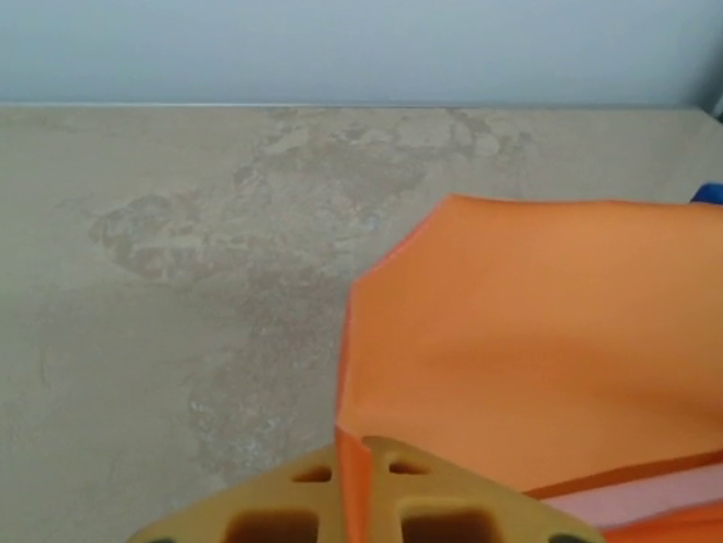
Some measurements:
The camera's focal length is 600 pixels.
Input: Guess how far the point at x=145, y=234 is from the lens.
Output: The depth is 358 millimetres.
Input: Relative to the camera, is the point at x=444, y=511 farther off than the point at x=600, y=46?
Output: Nope
Input: depth from camera for the point at x=452, y=8
Output: Its depth is about 566 millimetres.
Input: Along the viewing direction, how far away is the point at x=235, y=406?
Output: I'd say 287 millimetres.
Input: Please tell me the depth of the point at x=616, y=267 as seen from the camera.
Output: Its depth is about 119 millimetres.
Input: Give the depth of the point at x=475, y=95 relative to the camera.
Output: 651 millimetres from the camera.
Input: Kindly provide the distance between the point at x=145, y=234 and the point at x=600, y=46.
Output: Around 554 millimetres.
Input: What distance separates the point at x=444, y=511 from the point at x=235, y=406?
Output: Around 228 millimetres, point to point.
